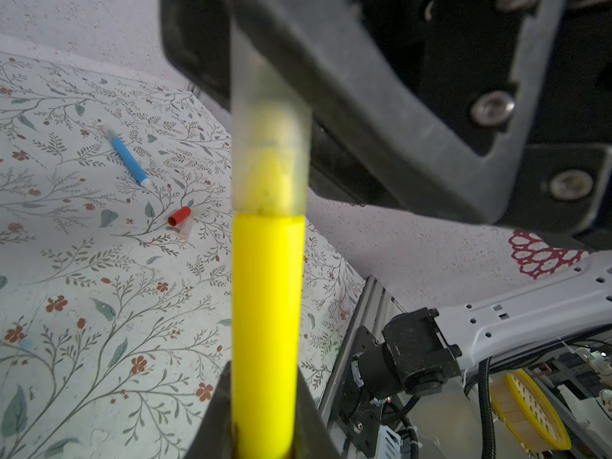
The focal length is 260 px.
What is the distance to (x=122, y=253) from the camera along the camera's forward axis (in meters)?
0.29

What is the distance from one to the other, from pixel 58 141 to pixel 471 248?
79.4 centimetres

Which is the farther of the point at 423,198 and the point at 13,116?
the point at 13,116

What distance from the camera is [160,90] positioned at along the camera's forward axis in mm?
603

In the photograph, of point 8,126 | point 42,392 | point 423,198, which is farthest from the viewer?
point 8,126

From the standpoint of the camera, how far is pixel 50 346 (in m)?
0.19

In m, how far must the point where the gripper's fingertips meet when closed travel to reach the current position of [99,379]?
0.22

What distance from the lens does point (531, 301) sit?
13.54 inches

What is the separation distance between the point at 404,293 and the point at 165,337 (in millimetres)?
599

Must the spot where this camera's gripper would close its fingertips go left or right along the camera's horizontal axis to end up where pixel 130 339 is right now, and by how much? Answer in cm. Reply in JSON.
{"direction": "left", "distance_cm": 16.4}

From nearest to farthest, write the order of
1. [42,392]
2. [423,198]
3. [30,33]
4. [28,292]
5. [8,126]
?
[423,198] < [42,392] < [28,292] < [8,126] < [30,33]

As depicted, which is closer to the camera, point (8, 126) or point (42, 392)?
point (42, 392)

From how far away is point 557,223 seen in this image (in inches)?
2.86

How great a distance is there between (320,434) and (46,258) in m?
0.32

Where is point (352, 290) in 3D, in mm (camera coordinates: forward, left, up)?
(606, -98, -128)

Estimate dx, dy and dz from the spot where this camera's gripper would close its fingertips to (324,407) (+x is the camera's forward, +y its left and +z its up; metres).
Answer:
(0.267, -0.039, -0.176)

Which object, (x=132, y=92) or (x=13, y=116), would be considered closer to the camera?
(x=13, y=116)

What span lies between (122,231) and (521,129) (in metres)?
0.38

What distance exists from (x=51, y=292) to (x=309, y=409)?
0.29 metres

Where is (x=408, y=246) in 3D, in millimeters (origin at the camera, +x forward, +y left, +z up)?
(677, -241, -37)

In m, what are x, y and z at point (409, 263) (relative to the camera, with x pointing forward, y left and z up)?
(0.687, -0.246, -0.078)

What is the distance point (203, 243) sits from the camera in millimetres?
389

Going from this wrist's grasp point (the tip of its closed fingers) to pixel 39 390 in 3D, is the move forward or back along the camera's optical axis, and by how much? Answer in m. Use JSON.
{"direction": "forward", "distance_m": 0.082}

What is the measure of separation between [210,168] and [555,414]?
96.9 cm

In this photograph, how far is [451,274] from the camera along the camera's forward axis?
662 mm

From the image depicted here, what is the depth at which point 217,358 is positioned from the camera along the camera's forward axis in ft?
0.97

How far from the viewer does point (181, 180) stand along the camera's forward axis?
44.4 cm
